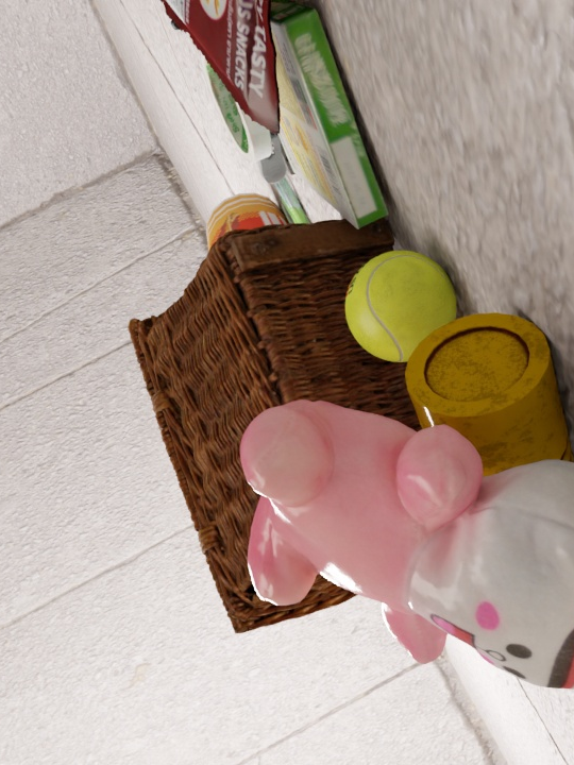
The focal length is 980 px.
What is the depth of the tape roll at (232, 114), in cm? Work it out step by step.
Opposite edges: (206, 75), (274, 152)
Real size ≈ 8.1 cm
Size in pixels = √((274 − 206)² + (152 − 75)²) = 103 px
Distance = focal length × real size / size in pixels = 980 × 8.1 / 103 = 77.1 cm
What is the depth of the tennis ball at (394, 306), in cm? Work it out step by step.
Opposite edges: (356, 341), (441, 266)
Real size ≈ 6.7 cm
Size in pixels = √((441 − 356)² + (341 − 266)²) = 113 px
Distance = focal length × real size / size in pixels = 980 × 6.7 / 113 = 58.1 cm
